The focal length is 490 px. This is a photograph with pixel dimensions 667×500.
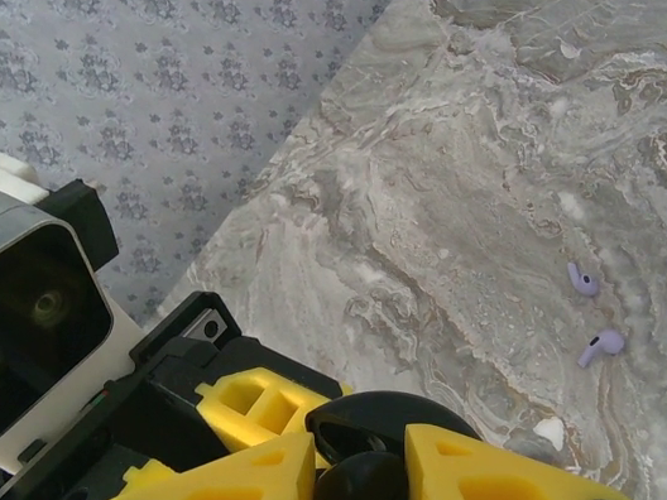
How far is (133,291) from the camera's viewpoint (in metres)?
0.741

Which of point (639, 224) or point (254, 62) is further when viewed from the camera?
point (254, 62)

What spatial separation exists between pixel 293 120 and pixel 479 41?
0.318 metres

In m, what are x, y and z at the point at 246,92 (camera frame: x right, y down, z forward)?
(-0.125, -0.227, 0.725)

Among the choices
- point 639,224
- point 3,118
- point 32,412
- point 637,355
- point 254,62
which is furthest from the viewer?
point 254,62

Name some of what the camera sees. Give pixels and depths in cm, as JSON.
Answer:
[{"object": "case", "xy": [365, 434], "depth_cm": 10.2}]

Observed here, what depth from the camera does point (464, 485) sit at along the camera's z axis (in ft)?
0.222

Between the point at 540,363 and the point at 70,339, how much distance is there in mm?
315

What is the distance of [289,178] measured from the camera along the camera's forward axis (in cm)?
66.4

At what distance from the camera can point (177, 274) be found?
771mm

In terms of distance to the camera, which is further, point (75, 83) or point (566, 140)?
point (75, 83)

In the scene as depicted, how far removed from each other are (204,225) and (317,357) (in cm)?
36.7

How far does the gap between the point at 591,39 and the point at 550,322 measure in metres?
0.290

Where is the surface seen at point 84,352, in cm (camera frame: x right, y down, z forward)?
(-6.3, 2.6, 12.6)

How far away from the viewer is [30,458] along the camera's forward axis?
13.0cm

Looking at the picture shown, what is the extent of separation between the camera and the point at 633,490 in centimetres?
27.6

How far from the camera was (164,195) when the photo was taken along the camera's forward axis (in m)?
0.714

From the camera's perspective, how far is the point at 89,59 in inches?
23.77
